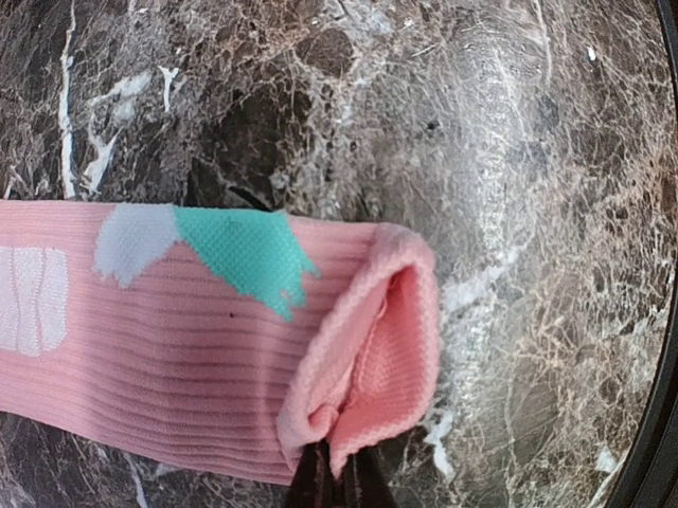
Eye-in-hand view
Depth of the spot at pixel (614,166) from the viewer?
About 3.5 inches.
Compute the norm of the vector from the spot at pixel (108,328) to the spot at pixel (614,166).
About 6.6 inches.
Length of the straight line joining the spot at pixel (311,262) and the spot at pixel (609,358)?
About 4.0 inches.
